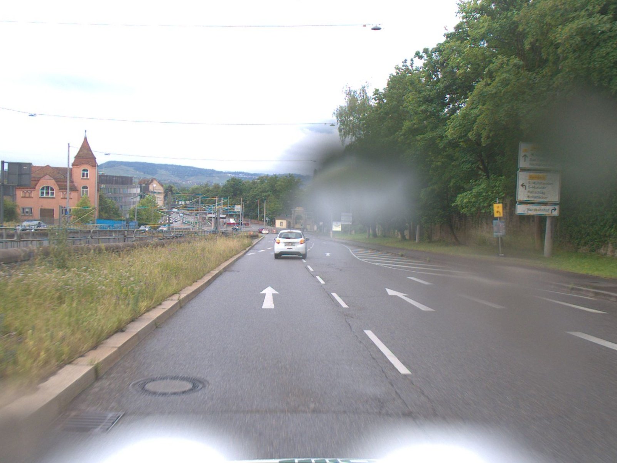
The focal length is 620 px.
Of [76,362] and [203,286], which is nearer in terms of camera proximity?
[76,362]

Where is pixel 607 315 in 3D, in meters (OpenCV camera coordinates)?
(5.60, 1.49, 11.80)

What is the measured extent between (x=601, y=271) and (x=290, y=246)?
15.5m

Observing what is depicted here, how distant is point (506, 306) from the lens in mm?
12824

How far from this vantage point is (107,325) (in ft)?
25.2

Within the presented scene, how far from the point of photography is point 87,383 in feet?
19.0

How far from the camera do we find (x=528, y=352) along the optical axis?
7933 millimetres

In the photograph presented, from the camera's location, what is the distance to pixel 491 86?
28091 millimetres

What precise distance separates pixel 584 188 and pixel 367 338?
2572 cm

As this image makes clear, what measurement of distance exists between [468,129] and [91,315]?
2902 cm

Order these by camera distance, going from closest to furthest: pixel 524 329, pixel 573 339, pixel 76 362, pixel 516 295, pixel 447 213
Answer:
pixel 76 362, pixel 573 339, pixel 524 329, pixel 516 295, pixel 447 213

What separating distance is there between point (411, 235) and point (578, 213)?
33118 millimetres

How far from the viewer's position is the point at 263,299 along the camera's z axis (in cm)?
1343

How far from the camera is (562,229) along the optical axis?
1327 inches

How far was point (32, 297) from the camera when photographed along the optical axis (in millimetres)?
8892

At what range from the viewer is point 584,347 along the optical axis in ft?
27.3

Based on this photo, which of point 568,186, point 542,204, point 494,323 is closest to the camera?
point 494,323

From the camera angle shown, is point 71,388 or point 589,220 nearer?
point 71,388

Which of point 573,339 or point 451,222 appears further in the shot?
point 451,222

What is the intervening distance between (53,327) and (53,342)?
10.9 inches

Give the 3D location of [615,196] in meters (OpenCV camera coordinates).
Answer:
(13.68, -1.48, 28.02)

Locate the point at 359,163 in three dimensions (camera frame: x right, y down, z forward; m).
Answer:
(4.96, -6.31, 60.21)

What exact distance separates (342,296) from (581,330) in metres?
5.67
